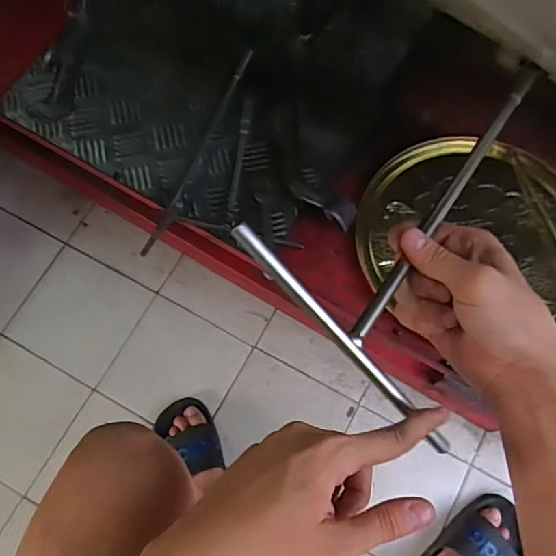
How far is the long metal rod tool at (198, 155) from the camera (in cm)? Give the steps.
Opposite edges: (253, 51), (146, 254)
Physical size parallel to the image plane ≈ 27.6 cm
Size in the image = √((253 - 146)² + (254 - 51)²) = 229 px
Focal length ≈ 520 px
Distance from the camera = focal length × physical size / size in the image = 520 × 27.6 / 229 = 62.7 cm
